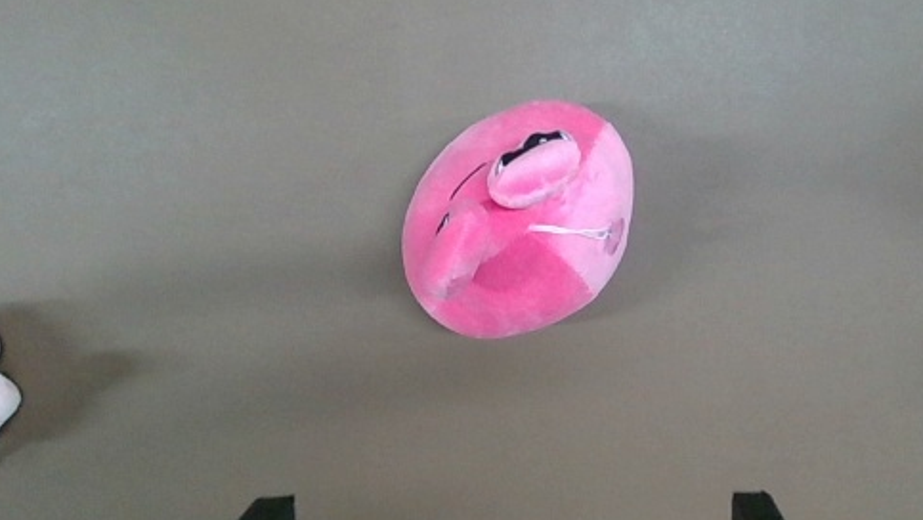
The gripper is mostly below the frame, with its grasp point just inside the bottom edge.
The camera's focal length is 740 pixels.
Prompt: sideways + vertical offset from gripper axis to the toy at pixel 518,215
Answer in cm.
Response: left by 1.4 centimetres, up by 3.9 centimetres

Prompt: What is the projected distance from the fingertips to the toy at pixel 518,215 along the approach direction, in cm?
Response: 29.7 centimetres

